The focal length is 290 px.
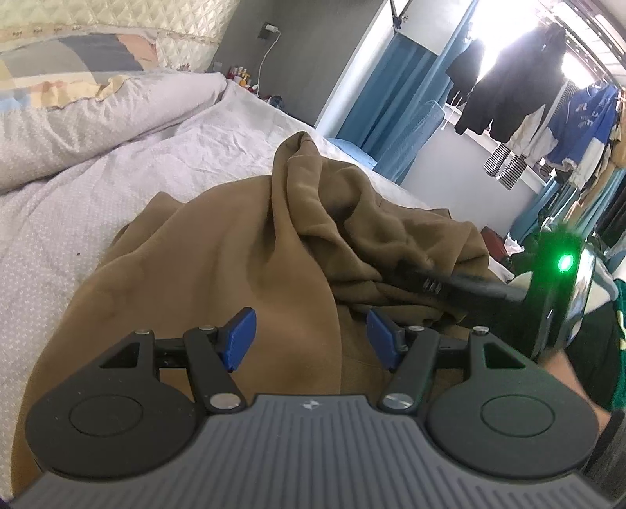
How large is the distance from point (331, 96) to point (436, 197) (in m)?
1.419

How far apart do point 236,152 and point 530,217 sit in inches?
100.91

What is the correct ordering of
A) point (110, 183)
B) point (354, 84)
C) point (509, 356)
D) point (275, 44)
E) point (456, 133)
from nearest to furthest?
point (509, 356) → point (110, 183) → point (275, 44) → point (354, 84) → point (456, 133)

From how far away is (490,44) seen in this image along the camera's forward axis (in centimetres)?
139.1

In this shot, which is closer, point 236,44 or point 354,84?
point 236,44

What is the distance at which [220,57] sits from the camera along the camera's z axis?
3.554 ft

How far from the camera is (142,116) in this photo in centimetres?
37.8

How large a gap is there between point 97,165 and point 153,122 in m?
0.165

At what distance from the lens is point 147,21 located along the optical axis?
1.945ft

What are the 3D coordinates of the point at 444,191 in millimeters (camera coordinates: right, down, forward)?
(1118, -473, 2319)

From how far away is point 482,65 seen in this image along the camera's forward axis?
1478mm

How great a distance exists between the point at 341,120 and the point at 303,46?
803 millimetres

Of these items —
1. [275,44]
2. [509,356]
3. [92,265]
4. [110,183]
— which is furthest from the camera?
[275,44]

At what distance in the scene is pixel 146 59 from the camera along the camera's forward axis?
58.8 centimetres

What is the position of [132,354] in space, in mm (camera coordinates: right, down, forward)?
(-60, 36, 80)

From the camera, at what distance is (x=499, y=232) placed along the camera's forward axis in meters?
2.330

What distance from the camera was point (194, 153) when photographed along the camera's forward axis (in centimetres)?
47.8

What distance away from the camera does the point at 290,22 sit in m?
1.229

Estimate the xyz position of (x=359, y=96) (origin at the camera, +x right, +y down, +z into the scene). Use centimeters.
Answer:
(35.9, -116.2, 206.5)

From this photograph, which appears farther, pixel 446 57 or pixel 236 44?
pixel 446 57

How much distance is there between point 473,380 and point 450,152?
2.498 meters

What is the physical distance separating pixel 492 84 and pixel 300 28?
1.022 metres

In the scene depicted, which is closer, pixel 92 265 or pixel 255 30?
pixel 92 265
